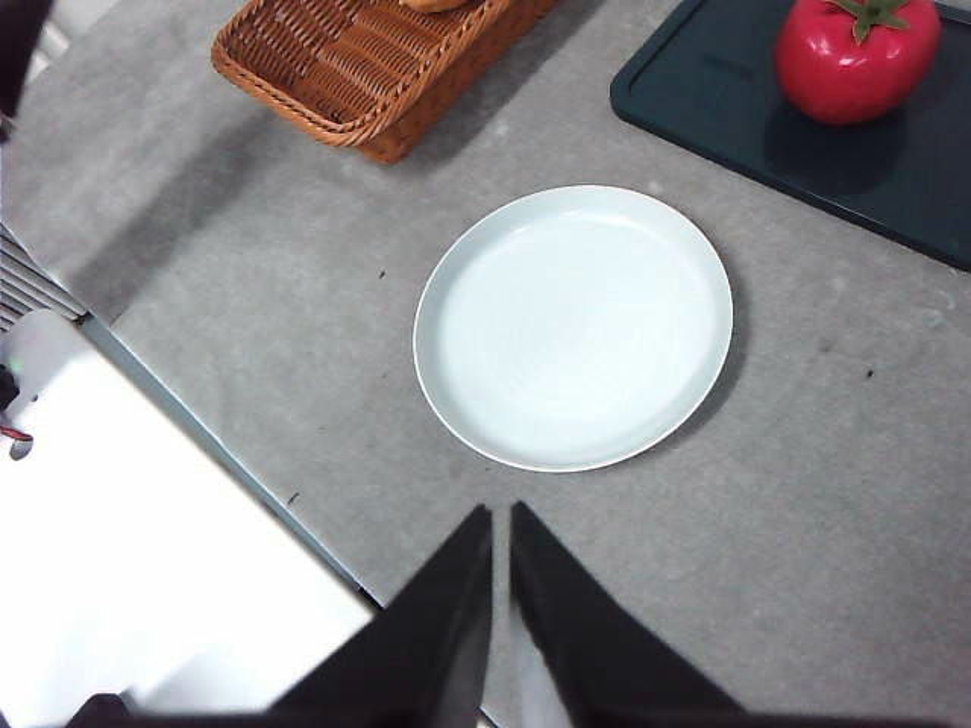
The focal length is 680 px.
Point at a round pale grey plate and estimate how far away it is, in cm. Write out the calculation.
Location: (572, 323)
Edge pixels: (413, 329), (733, 329)
Apparent size = 733 - 413 = 320 px
Physical size ≈ 18.6 cm
Depth = focal length × physical size / apparent size = 680 × 18.6 / 320 = 39.5 cm
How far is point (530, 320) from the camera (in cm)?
41.7
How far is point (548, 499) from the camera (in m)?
0.373
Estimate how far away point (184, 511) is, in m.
0.430
